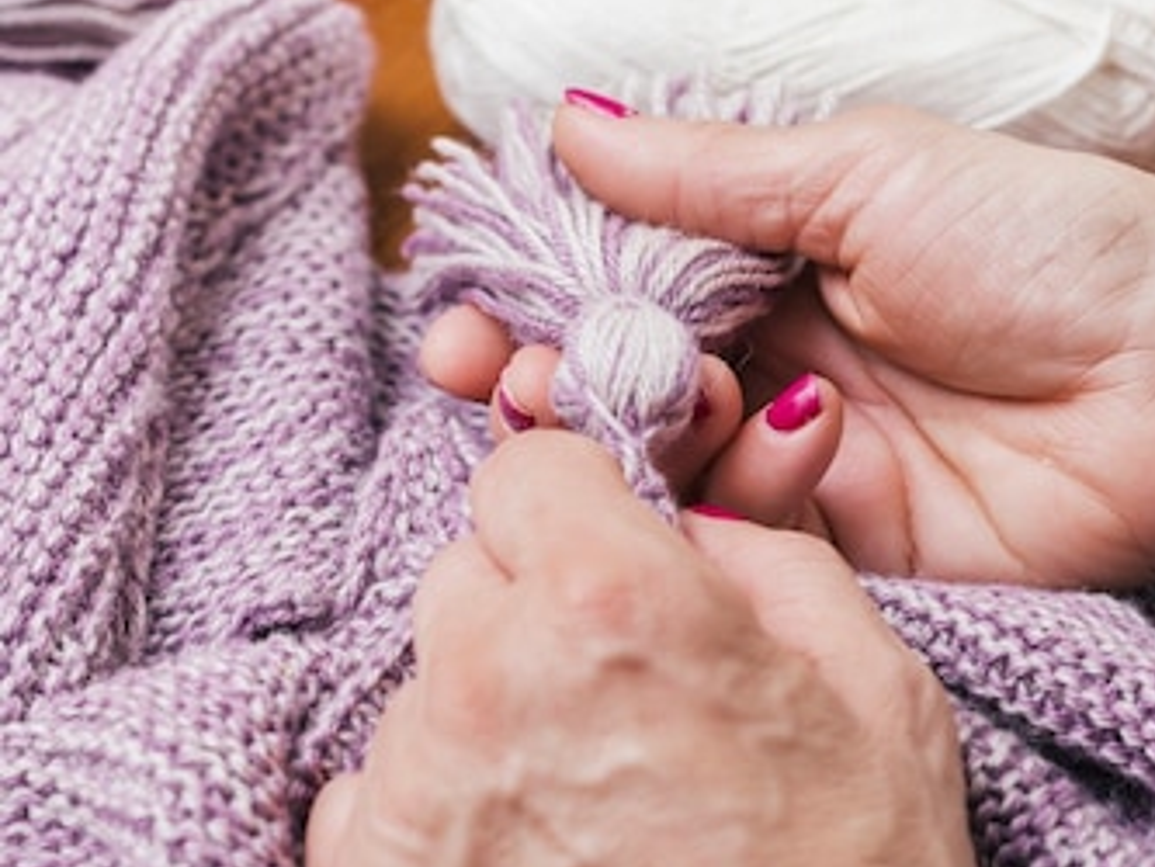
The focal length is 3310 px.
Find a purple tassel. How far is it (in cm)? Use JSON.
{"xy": [591, 282], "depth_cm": 53.5}
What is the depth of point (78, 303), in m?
0.545
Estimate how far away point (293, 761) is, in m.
0.500
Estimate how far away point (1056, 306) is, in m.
0.542
